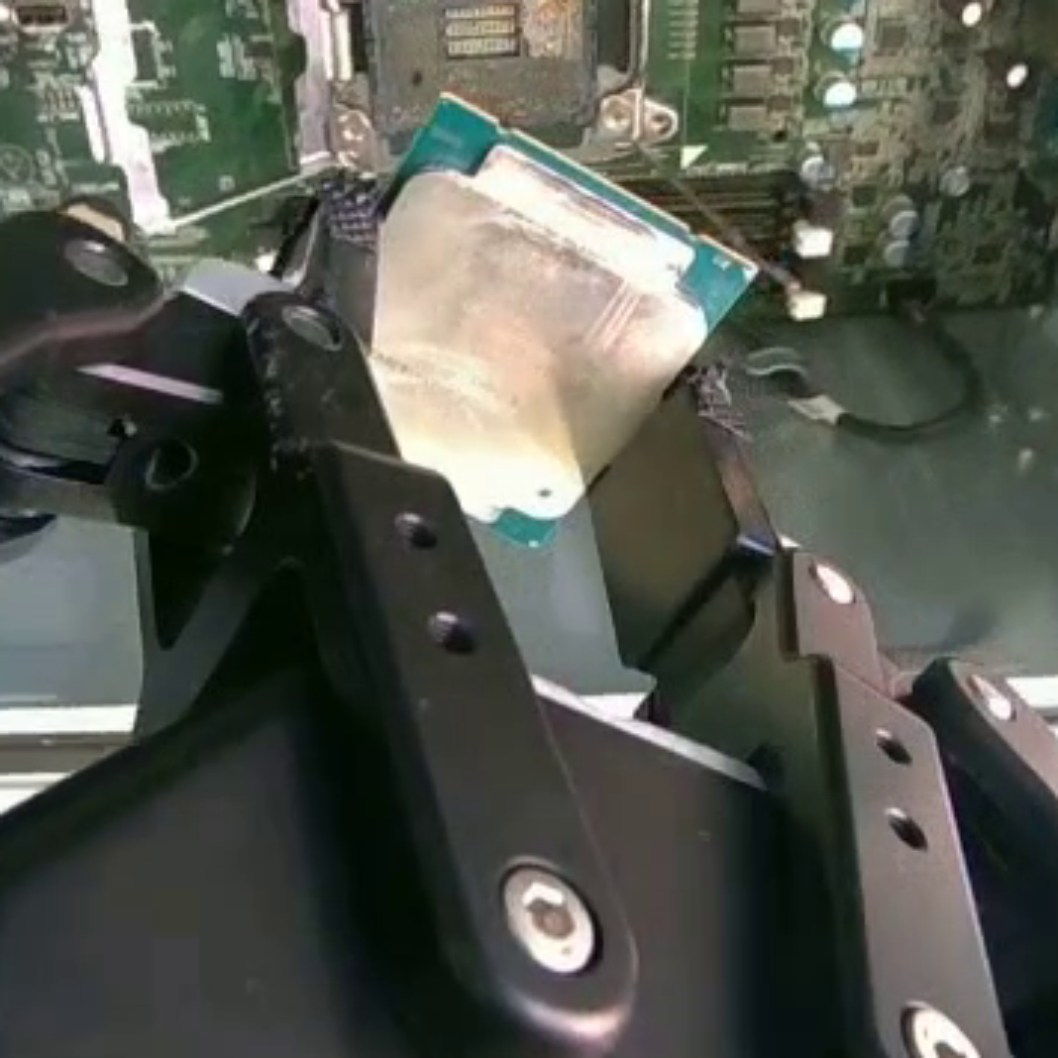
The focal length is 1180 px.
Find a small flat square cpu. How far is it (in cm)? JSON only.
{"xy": [527, 337], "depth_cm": 14.5}
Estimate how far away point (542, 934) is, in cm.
6.1
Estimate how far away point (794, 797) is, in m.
0.088
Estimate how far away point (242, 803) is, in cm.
6.7
